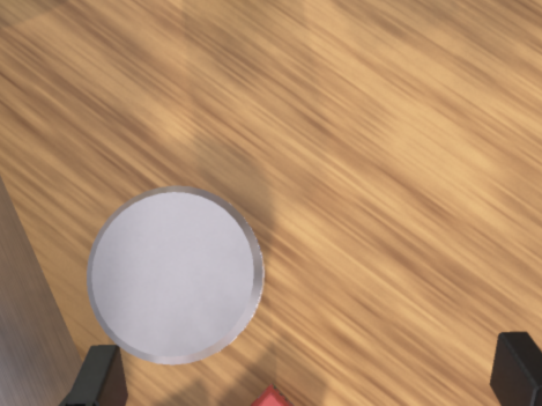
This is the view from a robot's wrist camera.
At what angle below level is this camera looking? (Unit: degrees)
roughly 81 degrees
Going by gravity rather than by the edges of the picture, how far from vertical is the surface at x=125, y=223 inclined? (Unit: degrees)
roughly 90 degrees
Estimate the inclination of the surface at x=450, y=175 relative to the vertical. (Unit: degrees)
roughly 90 degrees
